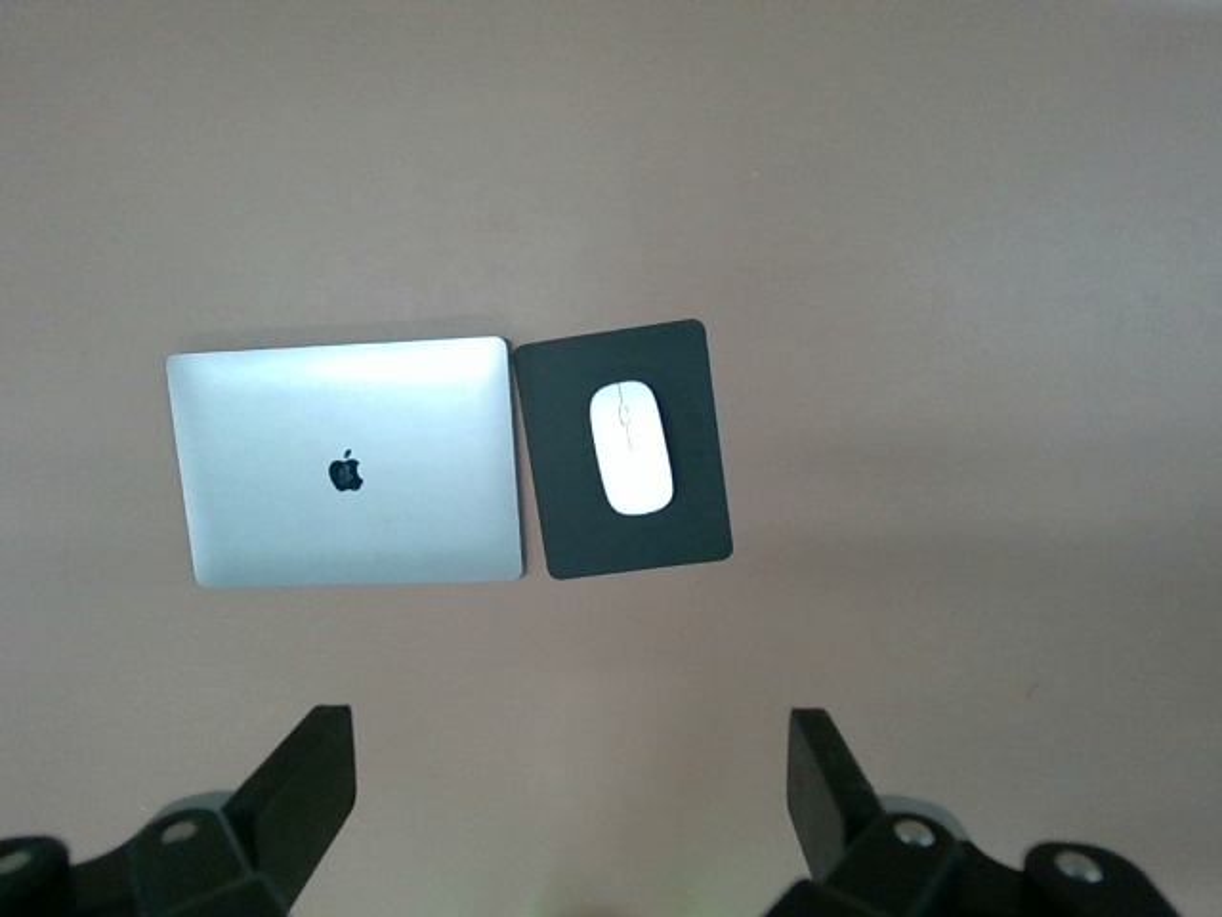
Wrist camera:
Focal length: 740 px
**Question:** gripper aperture needed for the white mouse at (625, 421) in cm?
**Answer:** 5.9

**Question:** need width of the laptop at (354, 463)
Report lengths in cm.
**Answer:** 21.0

**Question:** Measure how far the laptop at (354, 463) and the white mouse at (625, 421) are from each other. Report lengths in cm.
**Answer:** 24.1

**Question:** What would the laptop at (354, 463) measure tip to tip in cm?
**Answer:** 30.4

**Question:** Find the distance between the white mouse at (625, 421) and the camera. Report lengths in cm.
**Answer:** 61.8

**Question:** Whats the length of the white mouse at (625, 421)
Report lengths in cm.
**Answer:** 11.3

